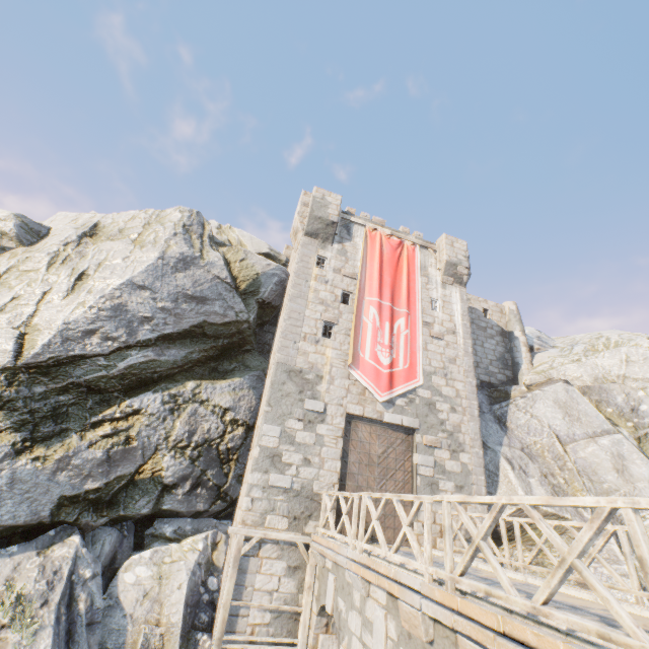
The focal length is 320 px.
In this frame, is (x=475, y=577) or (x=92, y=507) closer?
(x=475, y=577)

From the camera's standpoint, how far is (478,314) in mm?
21000

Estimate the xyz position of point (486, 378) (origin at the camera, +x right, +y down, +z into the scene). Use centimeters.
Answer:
(943, 316, 1892)

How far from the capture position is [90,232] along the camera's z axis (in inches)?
577

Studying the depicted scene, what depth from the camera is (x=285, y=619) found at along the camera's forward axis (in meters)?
9.05

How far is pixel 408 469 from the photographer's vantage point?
12219 millimetres

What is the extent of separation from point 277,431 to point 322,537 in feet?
11.3

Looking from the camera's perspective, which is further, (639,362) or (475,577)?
(639,362)

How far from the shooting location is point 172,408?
440 inches

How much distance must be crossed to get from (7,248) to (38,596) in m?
13.9

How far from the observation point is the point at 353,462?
11.7 meters

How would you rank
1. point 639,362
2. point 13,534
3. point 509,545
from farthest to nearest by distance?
point 639,362 > point 509,545 > point 13,534

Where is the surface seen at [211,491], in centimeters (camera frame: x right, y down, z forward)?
(-387, 571, 1110)

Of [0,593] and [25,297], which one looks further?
[25,297]

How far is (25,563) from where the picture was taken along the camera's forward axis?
790cm

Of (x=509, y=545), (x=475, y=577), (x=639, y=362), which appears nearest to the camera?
(x=475, y=577)

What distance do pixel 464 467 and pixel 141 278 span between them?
14.2 m

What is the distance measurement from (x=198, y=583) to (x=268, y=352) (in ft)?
28.6

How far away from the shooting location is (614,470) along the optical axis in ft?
44.5

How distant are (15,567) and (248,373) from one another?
8.06m

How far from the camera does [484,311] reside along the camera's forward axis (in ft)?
71.7

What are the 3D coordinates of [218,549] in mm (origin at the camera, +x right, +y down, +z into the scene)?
(-3467, 7349, 10617)

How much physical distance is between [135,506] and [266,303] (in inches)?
359
